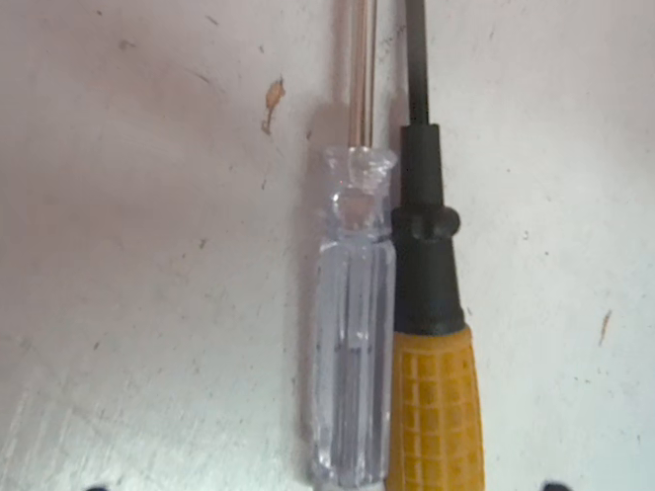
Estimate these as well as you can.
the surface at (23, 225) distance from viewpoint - 11.6cm.
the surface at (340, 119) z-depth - 14.3cm.
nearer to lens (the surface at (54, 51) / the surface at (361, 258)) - The surface at (54, 51).
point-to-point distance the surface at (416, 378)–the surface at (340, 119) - 5.4cm.
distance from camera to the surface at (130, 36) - 11.8cm.
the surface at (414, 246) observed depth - 14.5cm.
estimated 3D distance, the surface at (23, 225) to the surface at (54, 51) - 2.9cm.
